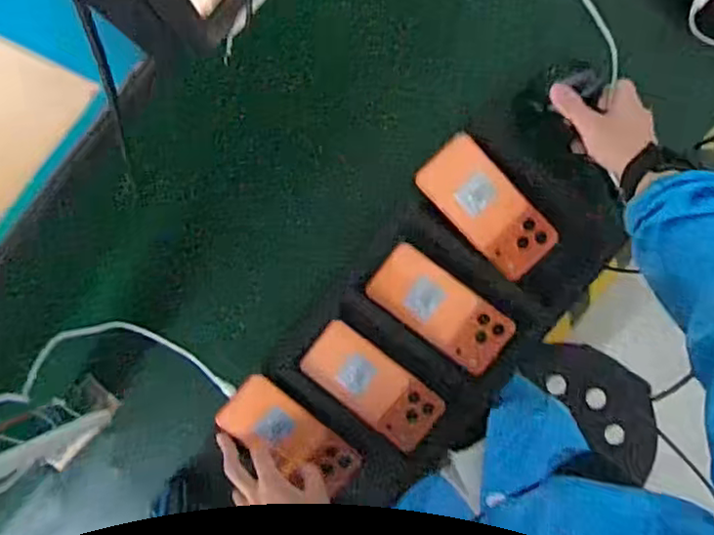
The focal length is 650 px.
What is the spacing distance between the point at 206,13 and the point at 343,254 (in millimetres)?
438

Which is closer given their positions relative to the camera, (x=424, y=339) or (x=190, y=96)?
(x=190, y=96)

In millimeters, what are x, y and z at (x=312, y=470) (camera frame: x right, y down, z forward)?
(-51, 229, 732)

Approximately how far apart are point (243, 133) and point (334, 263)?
0.180m

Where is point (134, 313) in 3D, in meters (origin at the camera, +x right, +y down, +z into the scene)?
(-0.231, 0.048, 0.660)

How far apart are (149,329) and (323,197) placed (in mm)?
240

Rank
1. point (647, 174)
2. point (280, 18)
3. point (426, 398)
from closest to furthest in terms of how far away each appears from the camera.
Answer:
point (647, 174)
point (280, 18)
point (426, 398)

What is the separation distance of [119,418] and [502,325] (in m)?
0.510

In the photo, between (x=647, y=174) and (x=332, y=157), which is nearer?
(x=647, y=174)

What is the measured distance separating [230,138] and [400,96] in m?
0.197

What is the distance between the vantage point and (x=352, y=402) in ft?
2.462

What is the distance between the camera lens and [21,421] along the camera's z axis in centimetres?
72.6

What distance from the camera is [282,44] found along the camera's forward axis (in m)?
0.686

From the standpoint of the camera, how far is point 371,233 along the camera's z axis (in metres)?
0.751

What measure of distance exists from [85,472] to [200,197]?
16.63 inches

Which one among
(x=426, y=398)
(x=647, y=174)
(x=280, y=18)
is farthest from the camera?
(x=426, y=398)

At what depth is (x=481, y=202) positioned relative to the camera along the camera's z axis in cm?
72.3

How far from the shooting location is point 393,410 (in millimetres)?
749

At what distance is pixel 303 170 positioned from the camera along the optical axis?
0.730 meters

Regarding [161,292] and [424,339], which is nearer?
[161,292]

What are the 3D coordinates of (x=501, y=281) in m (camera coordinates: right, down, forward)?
(0.162, 0.016, 0.744)

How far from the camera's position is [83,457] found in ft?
2.744

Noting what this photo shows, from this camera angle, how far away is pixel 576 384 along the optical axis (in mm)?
1058
